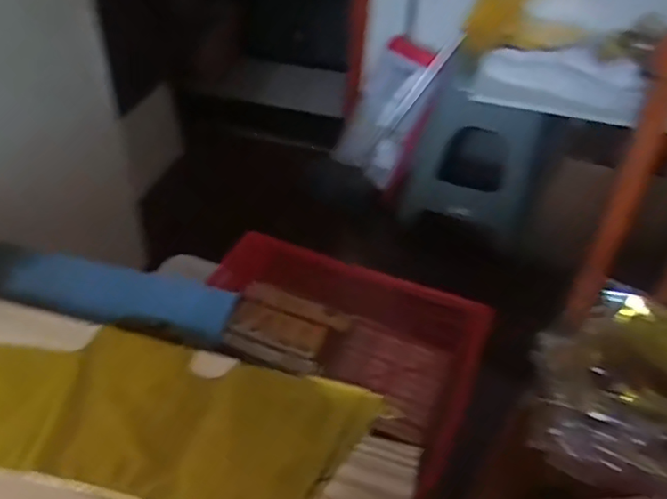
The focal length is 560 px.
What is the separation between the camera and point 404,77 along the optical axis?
6.273 feet

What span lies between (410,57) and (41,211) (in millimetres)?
1291

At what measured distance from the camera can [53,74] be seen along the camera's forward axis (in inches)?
60.07

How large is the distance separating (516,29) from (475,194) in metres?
0.500

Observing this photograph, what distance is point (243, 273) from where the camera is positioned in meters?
1.105

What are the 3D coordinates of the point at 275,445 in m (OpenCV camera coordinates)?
(-0.051, 0.167, 0.472)

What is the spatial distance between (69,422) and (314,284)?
65.4 cm

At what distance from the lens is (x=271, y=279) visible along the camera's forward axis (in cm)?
109.8

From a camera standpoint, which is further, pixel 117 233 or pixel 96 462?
pixel 117 233

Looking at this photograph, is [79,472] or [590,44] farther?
[590,44]

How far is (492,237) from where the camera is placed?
6.395ft

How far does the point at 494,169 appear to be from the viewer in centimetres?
196.7

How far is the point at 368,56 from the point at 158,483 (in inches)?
71.55

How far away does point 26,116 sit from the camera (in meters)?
1.504

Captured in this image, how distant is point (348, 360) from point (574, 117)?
38.31 inches

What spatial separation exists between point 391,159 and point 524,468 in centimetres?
142.0

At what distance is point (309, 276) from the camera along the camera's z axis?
3.519 feet

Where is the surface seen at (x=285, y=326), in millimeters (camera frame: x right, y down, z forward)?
(-92, 144, 1034)

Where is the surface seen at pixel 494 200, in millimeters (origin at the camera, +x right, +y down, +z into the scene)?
(492, -150, 1841)

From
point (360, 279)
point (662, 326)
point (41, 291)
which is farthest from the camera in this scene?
point (360, 279)

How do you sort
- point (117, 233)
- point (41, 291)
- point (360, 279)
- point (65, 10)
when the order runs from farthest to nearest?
point (117, 233) → point (65, 10) → point (360, 279) → point (41, 291)

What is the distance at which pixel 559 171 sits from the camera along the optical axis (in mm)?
1734

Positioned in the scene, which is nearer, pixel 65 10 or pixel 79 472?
pixel 79 472
